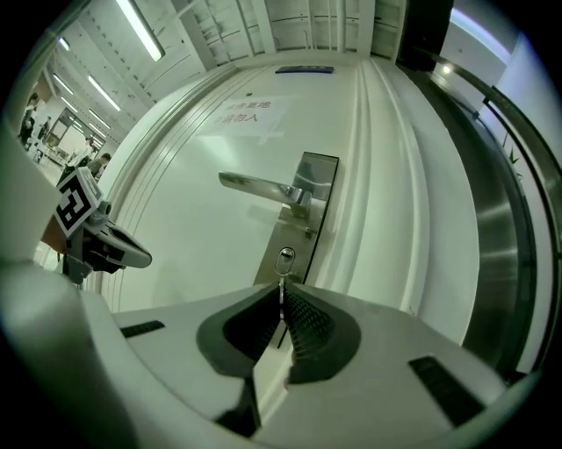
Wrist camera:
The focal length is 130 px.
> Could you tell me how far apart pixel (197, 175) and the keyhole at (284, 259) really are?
Just about 29.3 cm.
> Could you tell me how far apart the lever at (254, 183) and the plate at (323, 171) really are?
Just about 13.3 cm.
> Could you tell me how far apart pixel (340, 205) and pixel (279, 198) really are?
Just about 10.3 cm.
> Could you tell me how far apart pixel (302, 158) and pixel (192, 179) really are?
Just about 26.9 cm.
